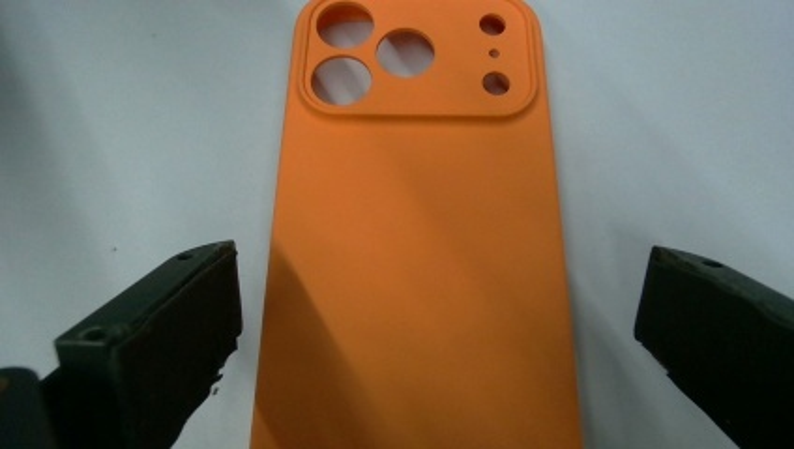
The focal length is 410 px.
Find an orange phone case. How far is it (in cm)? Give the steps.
Pixel: (418, 348)
Edge pixels: (274, 224), (560, 224)
Span in the image = 560 − 274 = 286 px
Actual span ≈ 7.3 cm
Depth = focal length × actual span ÷ span in the image = 410 × 7.3 ÷ 286 = 10.5 cm
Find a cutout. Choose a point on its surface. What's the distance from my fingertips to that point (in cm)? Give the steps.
Where the fingertips would meet: at (429, 255), depth ≈ 11.2 cm
Cutout: at (339, 79), depth ≈ 11.7 cm
Forward = object depth − fingertip depth = 11.7 − 11.2 = 0.5 cm
Right of the fingertips ≈ -2.5 cm
Down from the fingertips ≈ -5.1 cm
Straight-line distance = √(forward² + right² + down²) = √(0.5² + (-2.5)² + (-5.1)²) = 5.7 cm
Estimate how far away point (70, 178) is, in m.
0.123
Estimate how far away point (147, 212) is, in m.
0.119
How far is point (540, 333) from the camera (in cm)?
9.6
